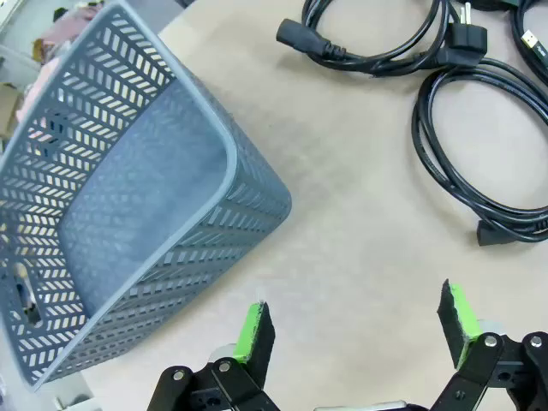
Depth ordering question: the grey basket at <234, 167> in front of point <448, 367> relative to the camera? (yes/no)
Yes.

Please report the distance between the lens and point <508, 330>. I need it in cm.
Its depth is about 18.1 cm.

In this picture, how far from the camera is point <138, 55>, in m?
0.254 m from the camera.

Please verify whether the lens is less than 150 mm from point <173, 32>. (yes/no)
No.

